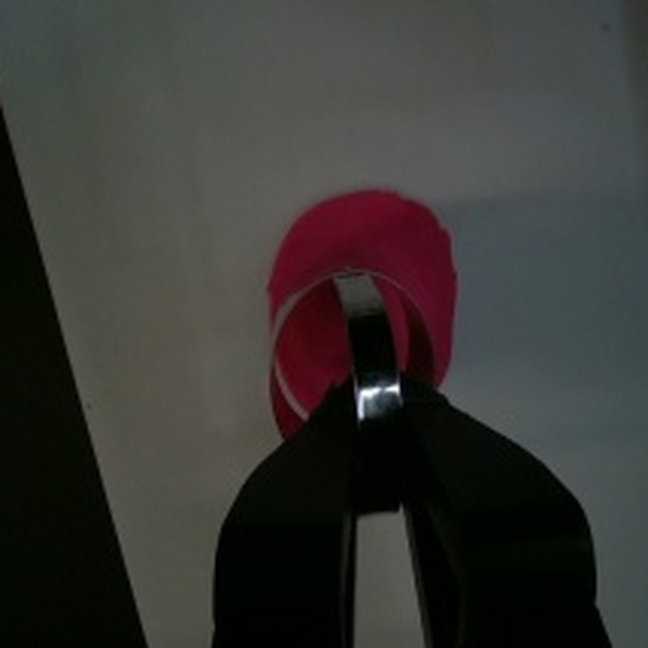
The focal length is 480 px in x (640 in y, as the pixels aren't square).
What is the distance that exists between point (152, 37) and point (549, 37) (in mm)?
164

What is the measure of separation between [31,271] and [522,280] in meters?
0.214

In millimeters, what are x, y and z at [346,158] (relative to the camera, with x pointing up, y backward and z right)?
(52, -199, 10)

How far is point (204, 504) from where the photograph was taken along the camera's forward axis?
0.738 ft

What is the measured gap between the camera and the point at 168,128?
0.197 m

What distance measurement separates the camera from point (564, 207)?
0.210 meters

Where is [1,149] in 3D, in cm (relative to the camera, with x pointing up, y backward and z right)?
(5.2, -19.5, -12.8)

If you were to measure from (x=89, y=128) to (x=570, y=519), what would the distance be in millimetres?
199

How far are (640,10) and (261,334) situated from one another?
0.637ft

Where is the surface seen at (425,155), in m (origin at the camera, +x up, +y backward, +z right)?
(0.054, -0.201, 0.043)

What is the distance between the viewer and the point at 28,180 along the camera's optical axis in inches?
7.77

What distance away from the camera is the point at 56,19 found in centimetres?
18.8

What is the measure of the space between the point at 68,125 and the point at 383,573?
8.12 inches

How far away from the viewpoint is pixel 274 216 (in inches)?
7.94

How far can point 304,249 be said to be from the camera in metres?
0.199

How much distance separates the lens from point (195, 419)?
21.8 centimetres

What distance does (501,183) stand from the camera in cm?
20.6
